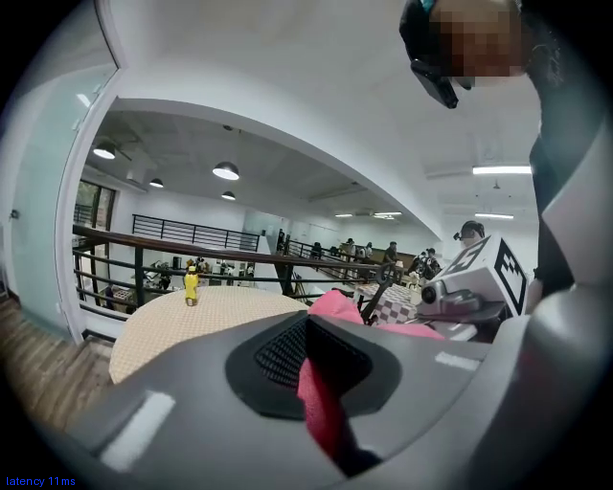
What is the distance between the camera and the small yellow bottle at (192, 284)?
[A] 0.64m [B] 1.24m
[A]
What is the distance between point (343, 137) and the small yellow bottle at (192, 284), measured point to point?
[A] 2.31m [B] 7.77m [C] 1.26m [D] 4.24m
[A]
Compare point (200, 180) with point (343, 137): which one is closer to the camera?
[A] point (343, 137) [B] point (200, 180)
[A]
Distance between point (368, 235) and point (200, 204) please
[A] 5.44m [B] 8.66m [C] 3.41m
[B]
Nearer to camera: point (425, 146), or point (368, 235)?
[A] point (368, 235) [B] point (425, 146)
[B]
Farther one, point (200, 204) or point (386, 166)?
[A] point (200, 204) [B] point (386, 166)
[A]
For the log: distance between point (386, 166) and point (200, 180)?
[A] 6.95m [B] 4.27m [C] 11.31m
[A]
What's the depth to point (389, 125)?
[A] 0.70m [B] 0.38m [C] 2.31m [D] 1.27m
[C]
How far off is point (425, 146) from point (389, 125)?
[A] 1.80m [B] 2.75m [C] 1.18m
[C]
